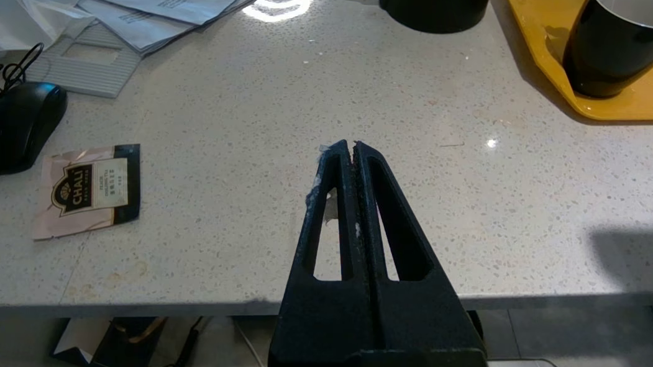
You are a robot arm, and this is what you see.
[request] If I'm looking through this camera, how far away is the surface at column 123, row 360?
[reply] 95.8cm
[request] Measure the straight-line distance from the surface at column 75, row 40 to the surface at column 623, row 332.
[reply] 143.1cm
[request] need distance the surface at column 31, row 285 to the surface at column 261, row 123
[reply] 25.2cm
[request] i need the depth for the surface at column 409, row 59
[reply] 48.7cm
